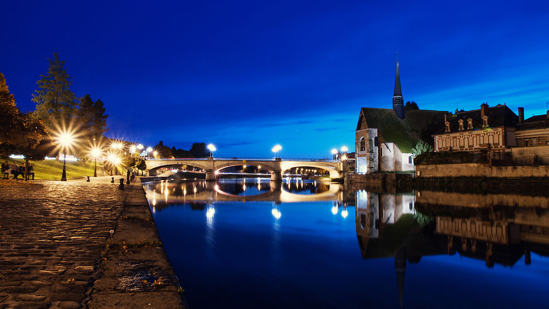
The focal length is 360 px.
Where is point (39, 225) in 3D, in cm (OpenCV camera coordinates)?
(-684, 208, 1058)

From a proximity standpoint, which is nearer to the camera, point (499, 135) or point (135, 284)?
point (135, 284)

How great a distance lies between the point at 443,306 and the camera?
741 centimetres

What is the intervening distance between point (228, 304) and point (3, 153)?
1501 inches

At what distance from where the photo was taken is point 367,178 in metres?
68.1

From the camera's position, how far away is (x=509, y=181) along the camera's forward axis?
1580 inches

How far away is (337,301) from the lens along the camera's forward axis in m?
7.64

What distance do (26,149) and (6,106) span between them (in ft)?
28.5

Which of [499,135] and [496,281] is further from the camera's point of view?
[499,135]

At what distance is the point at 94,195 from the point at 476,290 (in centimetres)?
2149

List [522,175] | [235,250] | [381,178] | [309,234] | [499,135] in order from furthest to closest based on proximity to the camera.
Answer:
[381,178] > [499,135] > [522,175] > [309,234] > [235,250]

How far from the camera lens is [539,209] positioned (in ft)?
78.8

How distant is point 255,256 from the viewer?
38.4ft

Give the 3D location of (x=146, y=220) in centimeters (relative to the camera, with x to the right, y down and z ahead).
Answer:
(-446, 230, 1269)

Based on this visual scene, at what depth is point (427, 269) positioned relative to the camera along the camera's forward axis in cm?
1020

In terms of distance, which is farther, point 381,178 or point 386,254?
point 381,178

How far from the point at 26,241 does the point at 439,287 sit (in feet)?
32.0

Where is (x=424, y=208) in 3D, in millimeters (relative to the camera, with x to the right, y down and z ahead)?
(11060, 3963, 26750)

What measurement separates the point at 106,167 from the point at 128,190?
162 feet

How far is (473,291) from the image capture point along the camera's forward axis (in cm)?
841

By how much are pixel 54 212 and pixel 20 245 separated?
624 centimetres

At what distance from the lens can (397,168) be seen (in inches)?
2783

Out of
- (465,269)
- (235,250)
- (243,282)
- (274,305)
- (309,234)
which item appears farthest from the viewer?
(309,234)
